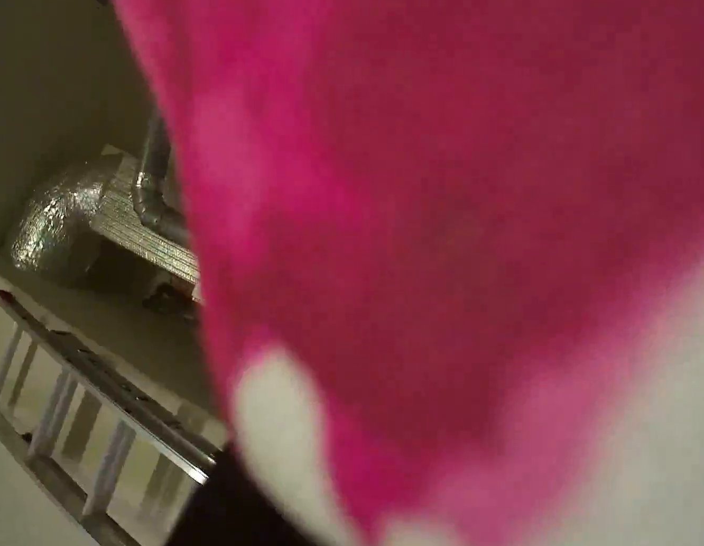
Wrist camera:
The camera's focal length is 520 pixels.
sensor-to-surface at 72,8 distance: 6.6 feet
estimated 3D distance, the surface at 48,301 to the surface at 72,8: 3.8 feet
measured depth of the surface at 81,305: 6.7 feet
